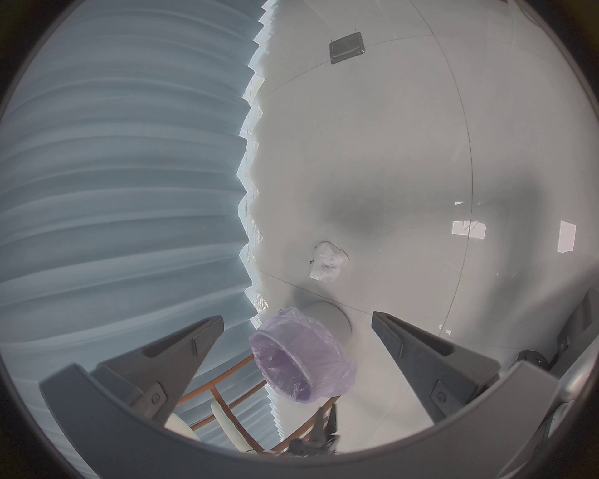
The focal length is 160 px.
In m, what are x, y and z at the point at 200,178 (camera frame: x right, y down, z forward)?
(-0.376, -0.232, 0.530)

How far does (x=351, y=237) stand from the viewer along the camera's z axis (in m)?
0.423

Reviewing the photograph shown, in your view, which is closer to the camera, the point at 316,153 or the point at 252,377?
the point at 316,153

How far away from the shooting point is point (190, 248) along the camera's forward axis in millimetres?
498

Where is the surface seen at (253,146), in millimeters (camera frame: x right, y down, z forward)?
(-204, -412, 638)

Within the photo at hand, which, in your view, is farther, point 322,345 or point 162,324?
point 162,324

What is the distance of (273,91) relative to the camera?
510 mm

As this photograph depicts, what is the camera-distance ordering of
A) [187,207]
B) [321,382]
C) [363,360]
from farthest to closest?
[187,207]
[363,360]
[321,382]

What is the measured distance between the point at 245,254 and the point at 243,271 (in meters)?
0.090

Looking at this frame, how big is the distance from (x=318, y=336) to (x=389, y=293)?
21.2 cm

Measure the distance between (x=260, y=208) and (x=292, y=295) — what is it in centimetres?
38.3

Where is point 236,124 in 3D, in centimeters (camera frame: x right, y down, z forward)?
(-27.6, -50.0, 58.0)

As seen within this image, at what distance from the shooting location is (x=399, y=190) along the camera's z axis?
32.4 cm

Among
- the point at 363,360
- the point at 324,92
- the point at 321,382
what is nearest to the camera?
the point at 321,382

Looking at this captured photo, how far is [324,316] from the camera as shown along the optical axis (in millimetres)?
435

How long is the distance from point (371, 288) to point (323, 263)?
0.493 feet

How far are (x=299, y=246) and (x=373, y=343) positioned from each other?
396 millimetres

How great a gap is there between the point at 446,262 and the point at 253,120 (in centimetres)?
85.7

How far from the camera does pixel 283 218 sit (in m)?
0.584

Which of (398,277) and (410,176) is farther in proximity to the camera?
(398,277)

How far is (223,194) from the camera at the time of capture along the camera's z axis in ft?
1.961

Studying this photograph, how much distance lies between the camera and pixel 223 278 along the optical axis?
2.134 feet

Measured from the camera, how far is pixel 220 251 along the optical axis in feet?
2.104
